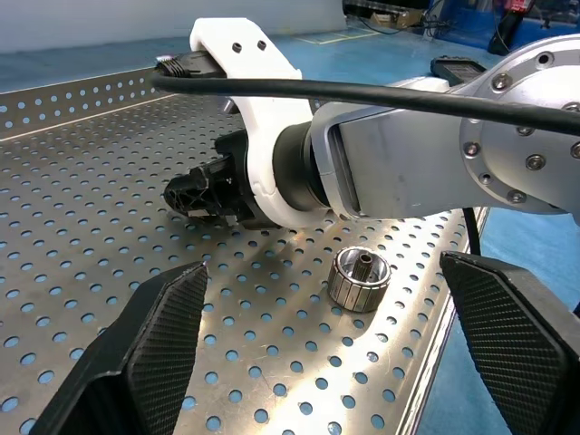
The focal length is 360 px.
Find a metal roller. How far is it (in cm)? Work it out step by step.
Position in the image: (359, 276)
Edges: (331, 269), (385, 289)
Size in the image = sqrt((385 - 331)**2 + (289 - 269)**2) = 58 px
Actual size ~ 3.3 cm
Distance = focal length * actual size / size in the image = 360 * 3.3 / 58 = 20.5 cm
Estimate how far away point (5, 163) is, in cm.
28.5
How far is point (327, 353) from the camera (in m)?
0.189
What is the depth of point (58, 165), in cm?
29.2
